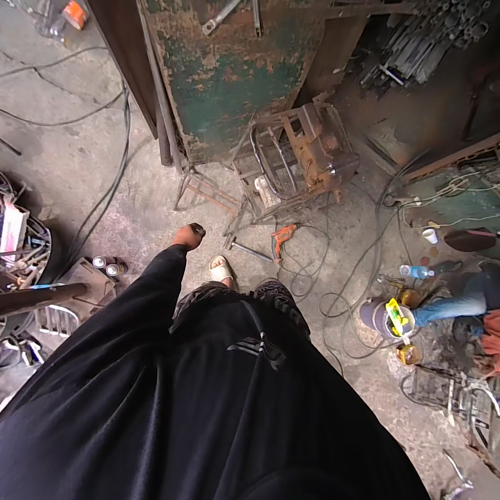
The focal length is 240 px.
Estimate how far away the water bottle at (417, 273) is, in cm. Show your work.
Edges: (399, 269), (435, 274)
Actual size ≈ 24.2 cm
Size in pixels = √((435 - 399)² + (274 - 269)²) = 36 px
Distance from the camera = focal length × actual size / size in pixels = 240 × 24.2 / 36 = 161.3 cm
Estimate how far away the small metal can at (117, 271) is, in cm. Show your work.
Edges: (105, 270), (127, 270)
Actual size ≈ 12.8 cm
Size in pixels = 127 - 105 = 22 px
Distance from the camera = focal length × actual size / size in pixels = 240 × 12.8 / 22 = 139.6 cm
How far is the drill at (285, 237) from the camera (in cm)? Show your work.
Edges: (298, 223), (276, 263)
Actual size ≈ 31.1 cm
Size in pixels = √((298 - 276)² + (263 - 223)²) = 46 px
Distance from the camera = focal length × actual size / size in pixels = 240 × 31.1 / 46 = 162.3 cm
